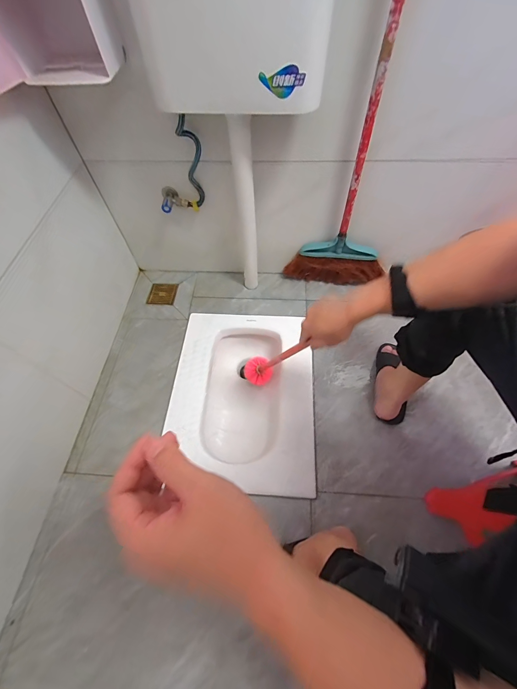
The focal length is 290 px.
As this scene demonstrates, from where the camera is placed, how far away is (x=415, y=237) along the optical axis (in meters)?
0.923

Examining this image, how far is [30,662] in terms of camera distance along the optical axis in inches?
22.12

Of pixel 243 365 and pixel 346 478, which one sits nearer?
pixel 346 478

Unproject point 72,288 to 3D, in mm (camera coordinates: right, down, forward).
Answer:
(-556, -168, 859)

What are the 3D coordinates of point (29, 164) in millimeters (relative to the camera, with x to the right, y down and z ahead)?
(-563, -442, 706)

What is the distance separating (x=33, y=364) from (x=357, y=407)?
864mm

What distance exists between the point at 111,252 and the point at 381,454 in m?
1.012

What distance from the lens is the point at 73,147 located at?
73.2cm

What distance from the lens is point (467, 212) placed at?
822mm

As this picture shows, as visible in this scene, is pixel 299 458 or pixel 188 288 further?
pixel 188 288

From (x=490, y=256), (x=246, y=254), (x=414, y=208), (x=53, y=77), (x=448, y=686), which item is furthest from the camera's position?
(x=246, y=254)

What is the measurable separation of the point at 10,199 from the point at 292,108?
694 mm

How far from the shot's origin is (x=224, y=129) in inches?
25.40

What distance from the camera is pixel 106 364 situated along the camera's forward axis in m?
0.879

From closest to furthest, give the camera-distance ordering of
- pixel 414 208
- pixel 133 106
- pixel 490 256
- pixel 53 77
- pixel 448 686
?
pixel 448 686 < pixel 490 256 < pixel 53 77 < pixel 133 106 < pixel 414 208

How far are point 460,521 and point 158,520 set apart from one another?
2.304ft

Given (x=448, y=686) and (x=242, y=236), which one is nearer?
(x=448, y=686)

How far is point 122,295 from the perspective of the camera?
994 mm

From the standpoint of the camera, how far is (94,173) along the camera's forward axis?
0.803m

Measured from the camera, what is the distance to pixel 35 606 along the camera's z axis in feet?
2.008

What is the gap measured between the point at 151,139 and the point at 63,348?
0.596m

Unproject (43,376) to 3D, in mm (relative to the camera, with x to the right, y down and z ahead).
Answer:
(-546, 82, 729)

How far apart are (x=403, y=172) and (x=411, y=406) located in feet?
2.072
